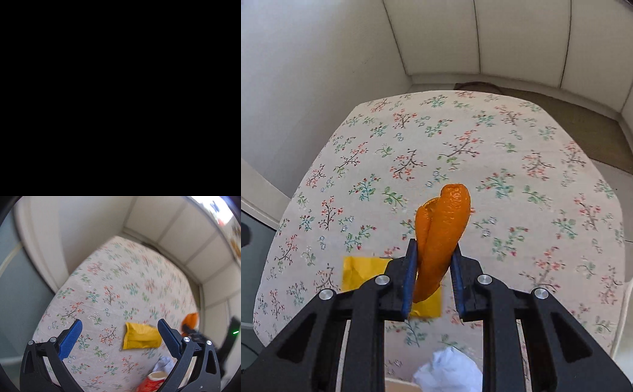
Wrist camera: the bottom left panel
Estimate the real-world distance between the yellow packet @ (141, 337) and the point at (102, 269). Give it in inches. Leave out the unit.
9.5
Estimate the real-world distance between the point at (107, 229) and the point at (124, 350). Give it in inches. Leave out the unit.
28.4
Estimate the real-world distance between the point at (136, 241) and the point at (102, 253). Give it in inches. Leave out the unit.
28.7
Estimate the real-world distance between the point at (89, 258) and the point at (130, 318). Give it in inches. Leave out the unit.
9.7
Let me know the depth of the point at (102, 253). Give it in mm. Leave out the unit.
325
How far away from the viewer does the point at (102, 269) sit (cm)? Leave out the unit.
29.7
